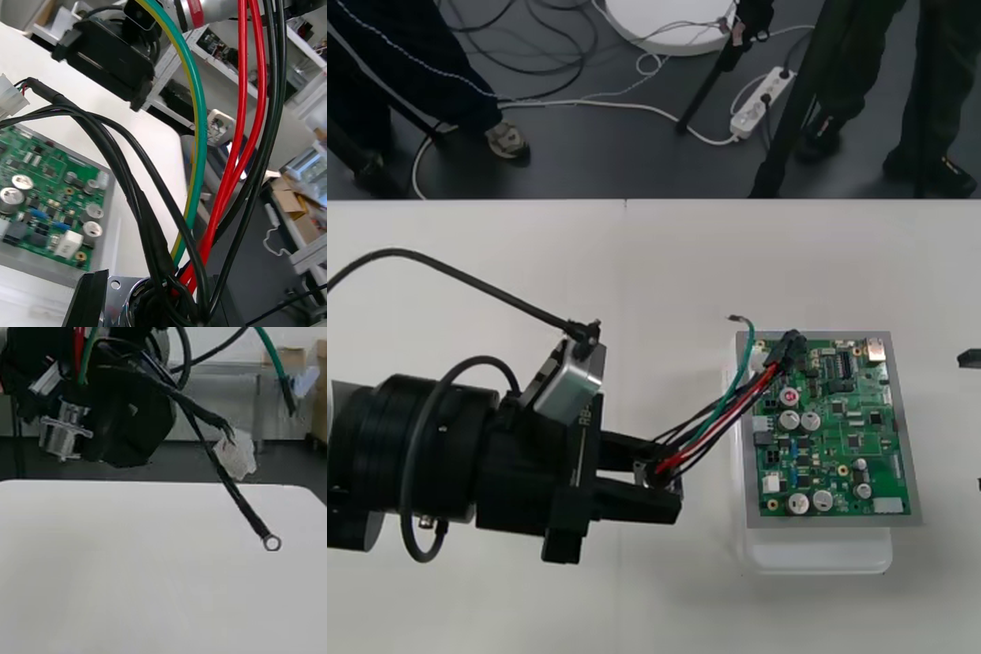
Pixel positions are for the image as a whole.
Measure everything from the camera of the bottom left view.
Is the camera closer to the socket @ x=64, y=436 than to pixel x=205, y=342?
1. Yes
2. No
1.
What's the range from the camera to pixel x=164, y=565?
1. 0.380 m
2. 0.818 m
2.
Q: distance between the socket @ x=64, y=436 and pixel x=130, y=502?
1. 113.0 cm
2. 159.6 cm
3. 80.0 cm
3.
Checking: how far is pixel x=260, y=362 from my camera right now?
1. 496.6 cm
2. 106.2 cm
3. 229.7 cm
1.
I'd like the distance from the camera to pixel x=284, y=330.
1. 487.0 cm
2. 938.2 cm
1.
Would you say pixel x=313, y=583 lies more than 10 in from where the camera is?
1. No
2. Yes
2.
